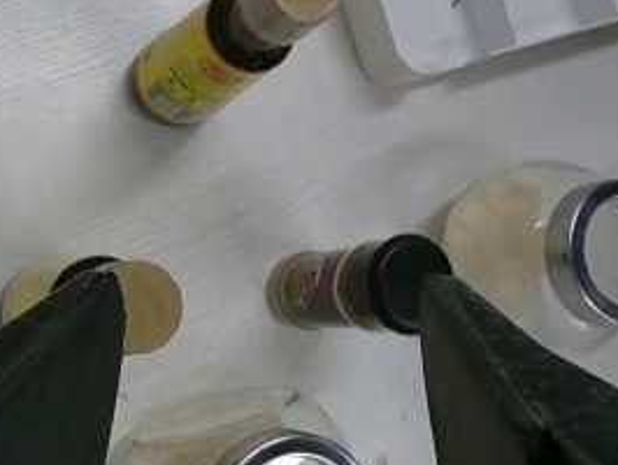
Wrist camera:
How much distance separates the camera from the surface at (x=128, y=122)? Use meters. 0.428
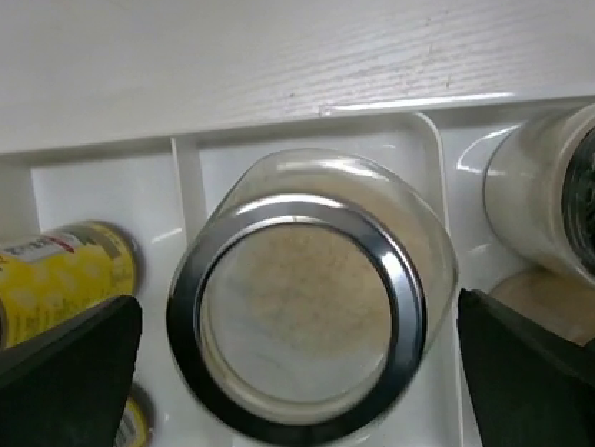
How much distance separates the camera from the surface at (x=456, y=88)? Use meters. 0.241
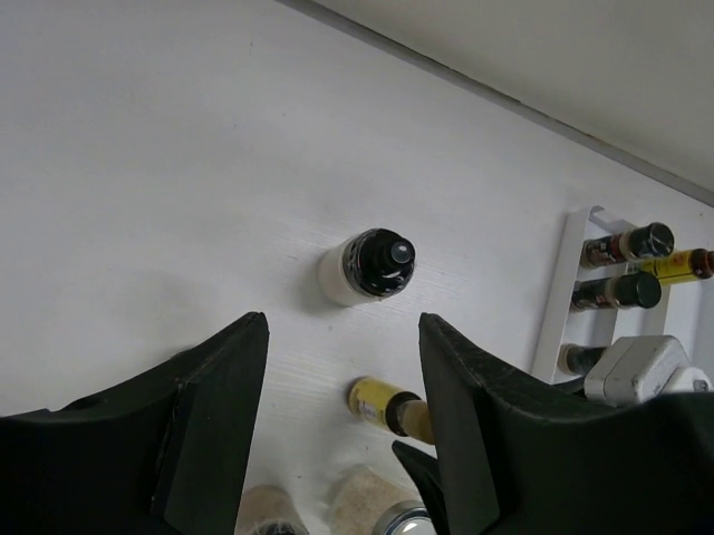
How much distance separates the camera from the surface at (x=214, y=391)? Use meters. 0.096
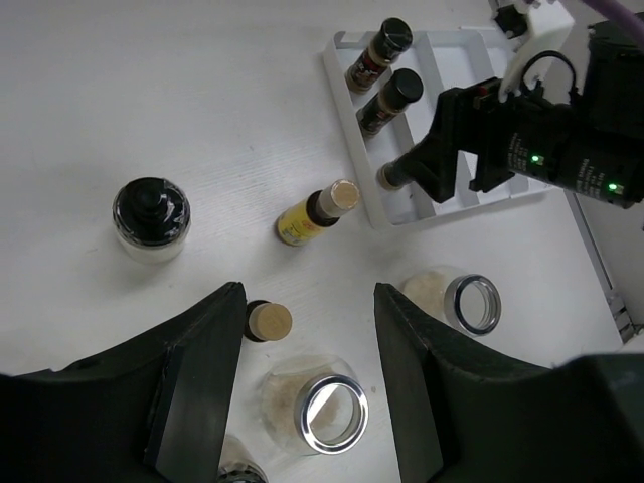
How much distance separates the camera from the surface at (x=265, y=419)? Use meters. 0.425
